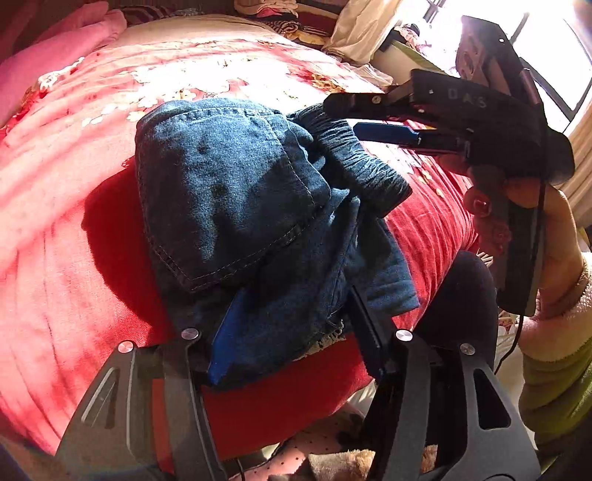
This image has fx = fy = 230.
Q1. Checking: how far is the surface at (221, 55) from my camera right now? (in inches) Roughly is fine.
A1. ~14 in.

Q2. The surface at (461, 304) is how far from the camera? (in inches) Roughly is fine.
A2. ~9 in.

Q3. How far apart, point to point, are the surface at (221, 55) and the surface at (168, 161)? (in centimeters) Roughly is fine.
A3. ~43 cm.

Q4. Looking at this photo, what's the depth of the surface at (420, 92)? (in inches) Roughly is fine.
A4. ~3 in.

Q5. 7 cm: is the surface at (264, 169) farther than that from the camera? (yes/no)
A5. Yes.

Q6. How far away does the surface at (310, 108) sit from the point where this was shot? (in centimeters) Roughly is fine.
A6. ~16 cm.

